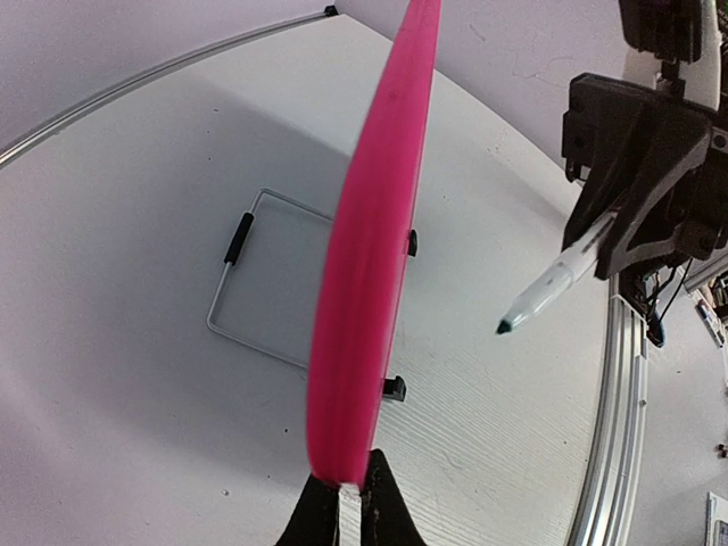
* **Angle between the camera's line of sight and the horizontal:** 52 deg
